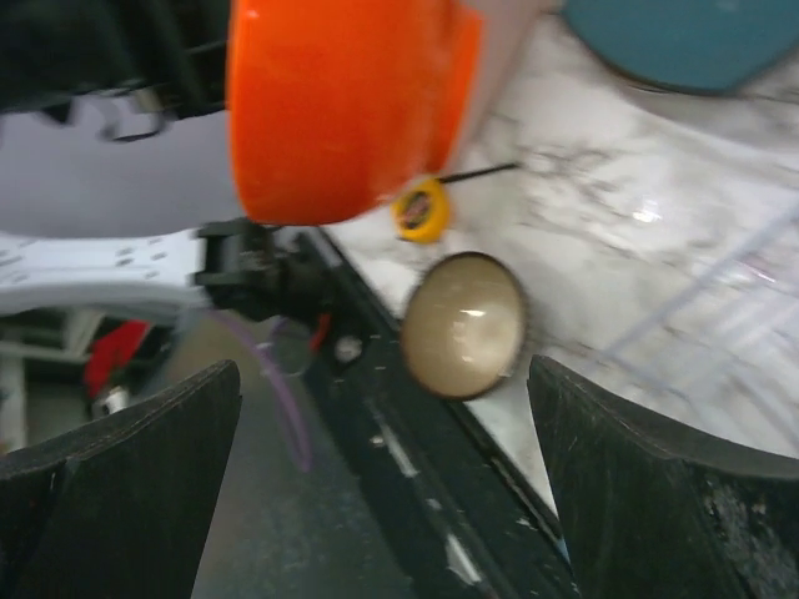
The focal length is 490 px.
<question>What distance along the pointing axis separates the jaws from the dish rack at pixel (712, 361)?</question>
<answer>84 millimetres.</answer>
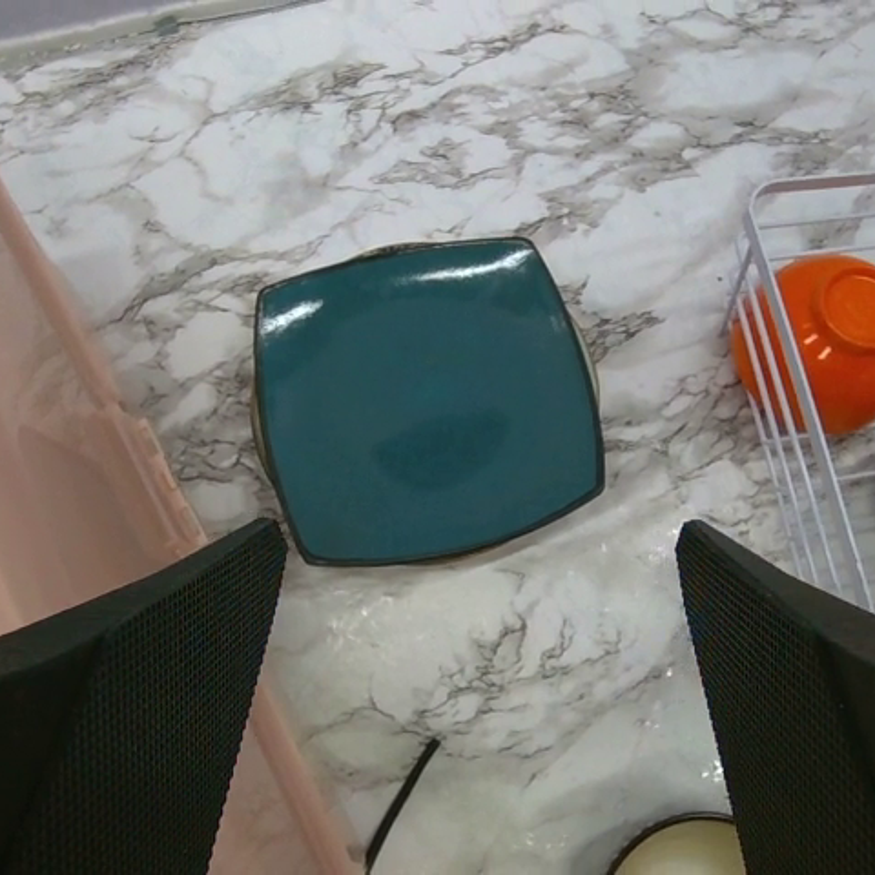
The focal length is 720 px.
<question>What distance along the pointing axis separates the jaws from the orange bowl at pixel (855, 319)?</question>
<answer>221 millimetres.</answer>
